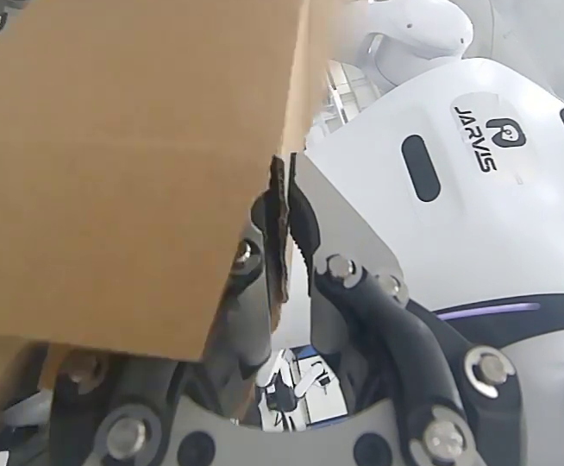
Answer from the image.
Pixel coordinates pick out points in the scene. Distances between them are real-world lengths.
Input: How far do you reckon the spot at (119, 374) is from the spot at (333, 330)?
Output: 0.043 m
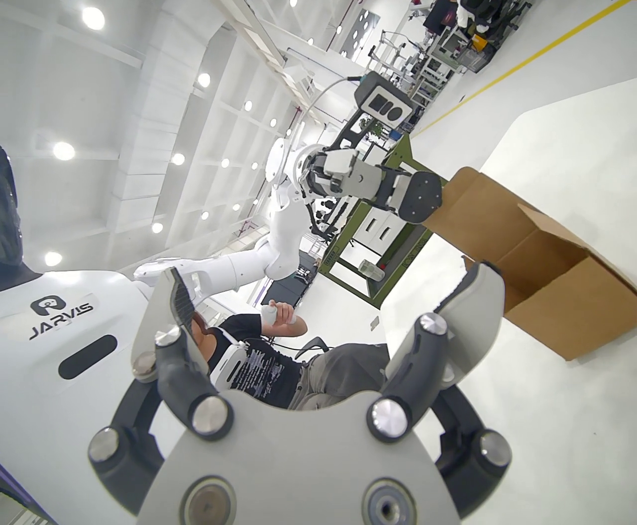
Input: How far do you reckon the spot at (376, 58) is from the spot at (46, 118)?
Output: 6.146 m
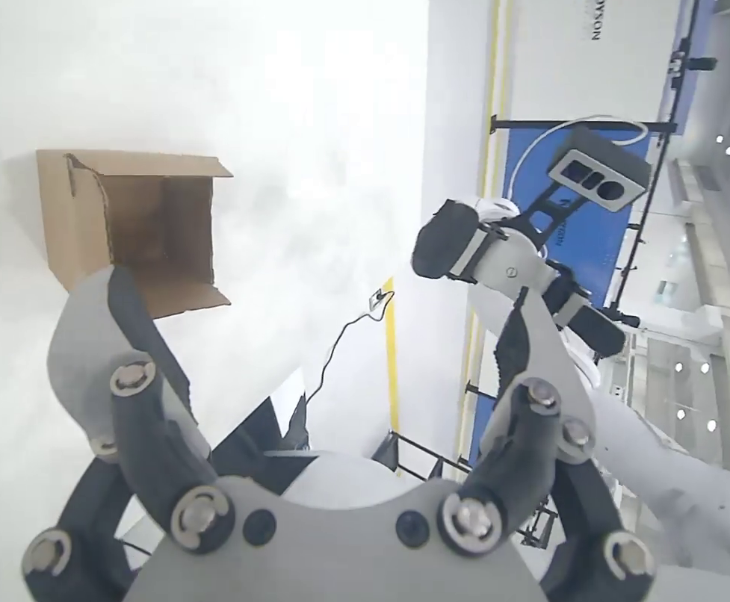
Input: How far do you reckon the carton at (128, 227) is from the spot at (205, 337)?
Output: 0.139 m
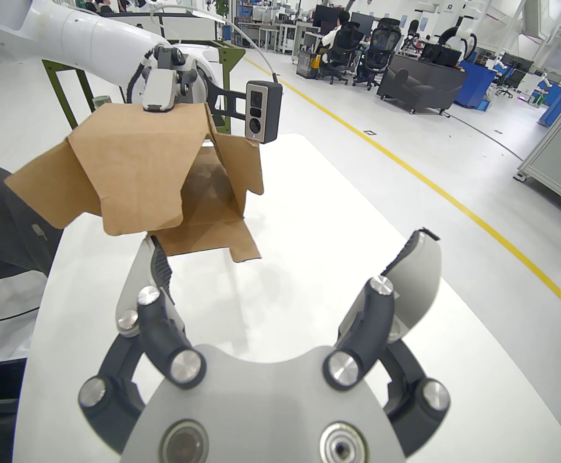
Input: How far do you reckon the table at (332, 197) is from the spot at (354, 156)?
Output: 1.697 m
